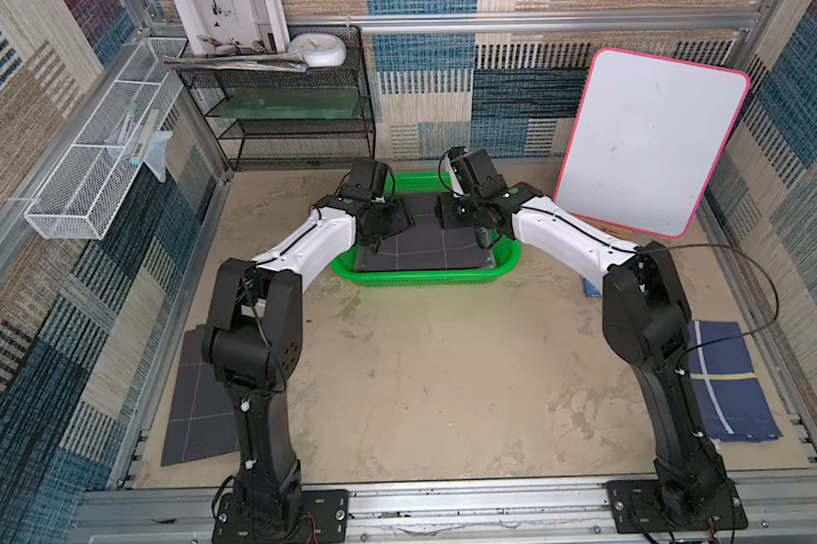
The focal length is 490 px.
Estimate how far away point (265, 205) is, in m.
1.15
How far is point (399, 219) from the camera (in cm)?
89.2
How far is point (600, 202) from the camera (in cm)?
101.9
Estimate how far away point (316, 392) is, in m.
0.87
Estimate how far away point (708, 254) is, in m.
1.06
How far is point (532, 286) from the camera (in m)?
1.01
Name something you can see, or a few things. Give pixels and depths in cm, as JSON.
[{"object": "Inedia magazine", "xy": [232, 6], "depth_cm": 84.6}, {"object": "pink framed whiteboard", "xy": [651, 129], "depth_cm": 94.0}, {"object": "black wire shelf", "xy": [318, 118], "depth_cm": 94.8}, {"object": "white round bowl", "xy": [318, 50], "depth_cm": 91.1}]
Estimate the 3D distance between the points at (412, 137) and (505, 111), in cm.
23.6
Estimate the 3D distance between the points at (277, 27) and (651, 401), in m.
0.84
